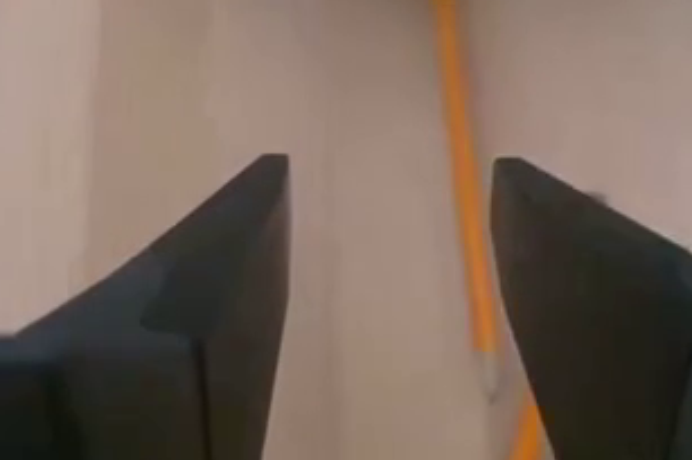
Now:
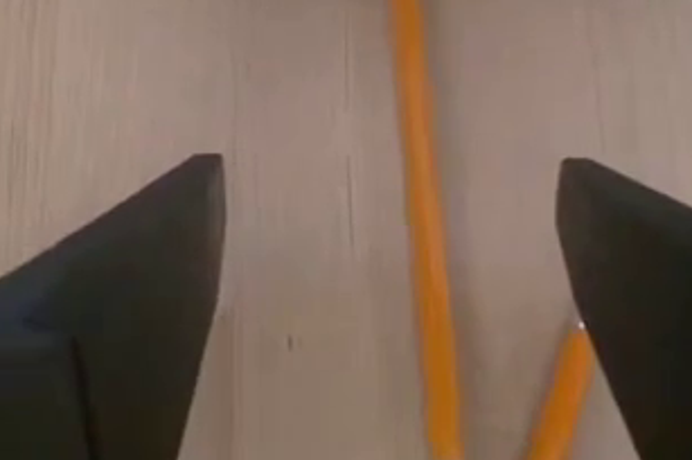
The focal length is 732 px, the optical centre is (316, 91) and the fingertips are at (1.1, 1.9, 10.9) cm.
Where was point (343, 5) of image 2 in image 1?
[405, 53]
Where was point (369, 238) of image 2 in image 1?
[428, 206]
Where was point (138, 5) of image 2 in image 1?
[261, 60]
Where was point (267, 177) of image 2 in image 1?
[353, 171]
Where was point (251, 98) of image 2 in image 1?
[339, 117]
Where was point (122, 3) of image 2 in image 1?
[250, 59]
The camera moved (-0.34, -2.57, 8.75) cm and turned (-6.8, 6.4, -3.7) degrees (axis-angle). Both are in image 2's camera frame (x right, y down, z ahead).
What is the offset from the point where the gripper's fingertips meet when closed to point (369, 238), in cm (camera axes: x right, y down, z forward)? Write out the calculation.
In image 1: (428, 206)
Lens distortion: small
Without the rotation = (428, 206) rotated by (6.8, -6.4, 3.7) degrees = (340, 122)
Shift in y = 122 - 238 = -116 px
Pixels from centre = 122 - 91 = 31 px
Depth = (focal length · move down - pixels from centre · move ahead) / shift = (732 · (-2.57) - 31 · 8.75) / (-116) = (-1881.24 - 271.25) / (-116) = -2152.49 / (-116) = 18.6 cm
Right of the camera = (x - centre x) · depth / focal length = (369 - 316) · 18.6 / 732 = 1.3 cm
Down from the camera = (y - centre y) · depth / focal length = (238 - 91) · 18.6 / 732 = 3.7 cm
Offset = (right, down, depth) - fingertips = (1.3, 3.7, 18.6) - (1.1, 1.9, 10.9) = (0.2, 1.8, 7.7) cm
Between the fingers? no
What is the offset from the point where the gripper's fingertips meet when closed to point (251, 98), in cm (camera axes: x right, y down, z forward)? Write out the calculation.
In image 1: (339, 117)
Lens distortion: small
Without the rotation = (339, 117) rotated by (6.8, -6.4, 3.7) degrees = (258, 29)
Shift in y = 29 - 98 = -69 px
Pixels from centre = 29 - 91 = -62 px
Depth = (focal length · move down - pixels from centre · move ahead) / shift = (732 · (-2.57) - (-62) · 8.75) / (-69) = (-1881.24 - (-542.5)) / (-69) = -1338.74 / (-69) = 19.4 cm
Right of the camera = (x - centre x) · depth / focal length = (251 - 316) · 19.4 / 732 = -1.7 cm
Down from the camera = (y - centre y) · depth / focal length = (98 - 91) · 19.4 / 732 = 0.2 cm
Offset = (right, down, depth) - fingertips = (-1.7, 0.2, 19.4) - (1.1, 1.9, 10.9) = (-2.8, -1.7, 8.5) cm
Between the fingers? no
